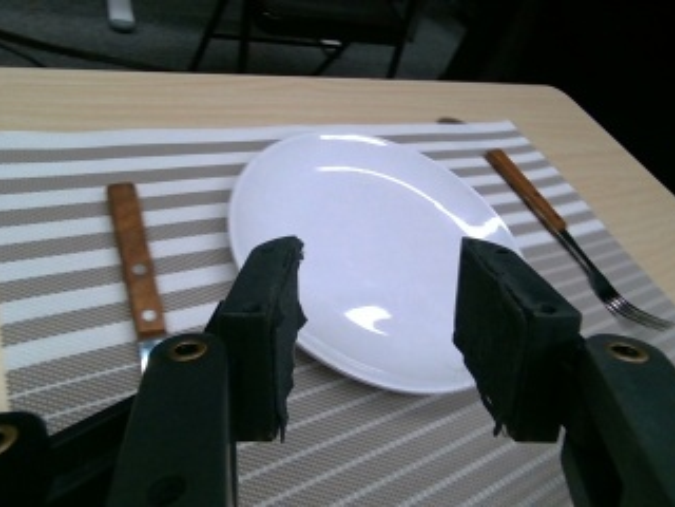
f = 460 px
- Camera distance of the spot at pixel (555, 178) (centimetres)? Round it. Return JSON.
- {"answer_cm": 44}
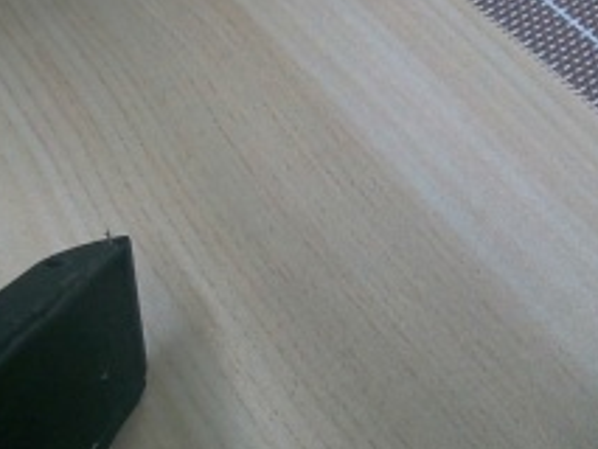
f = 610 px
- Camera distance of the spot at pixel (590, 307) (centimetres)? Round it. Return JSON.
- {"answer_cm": 9}
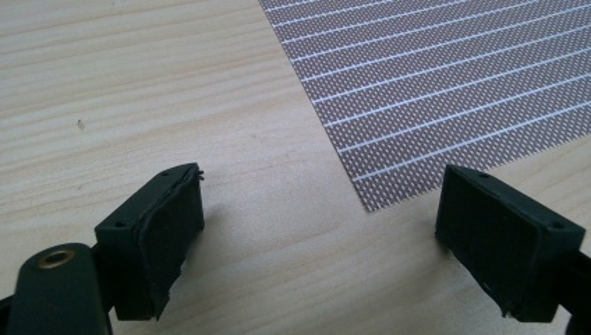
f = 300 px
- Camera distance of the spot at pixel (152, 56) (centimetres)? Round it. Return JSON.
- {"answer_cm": 14}
